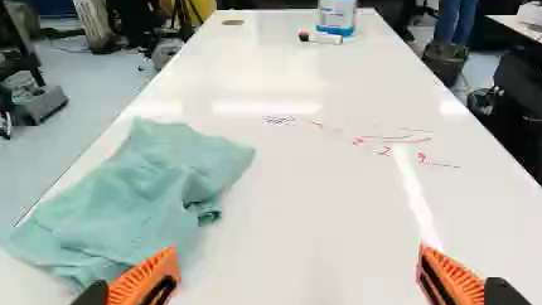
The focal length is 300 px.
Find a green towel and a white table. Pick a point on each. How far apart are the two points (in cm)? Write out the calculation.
Green towel: at (146, 195), depth ≈ 30.5 cm
White table: at (295, 202), depth ≈ 33.5 cm
Offset across the image ≈ 15.2 cm
Depth offset = 33.5 − 30.5 = 3.0 cm
Straight-line distance = √(offset across the image² + depth offset²) = √(15.2² + 3.0²) = 15.5 cm
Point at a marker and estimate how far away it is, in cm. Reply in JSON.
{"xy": [320, 39], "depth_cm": 81.5}
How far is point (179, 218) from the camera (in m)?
0.28
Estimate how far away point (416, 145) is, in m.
0.43
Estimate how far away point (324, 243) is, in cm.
29.0
